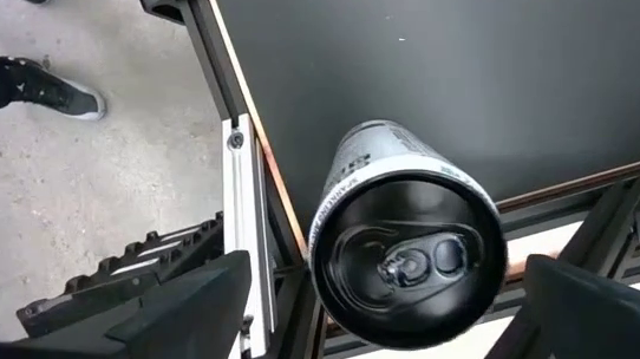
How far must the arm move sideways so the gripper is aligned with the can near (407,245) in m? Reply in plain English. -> 0.005 m to the right, roughly.
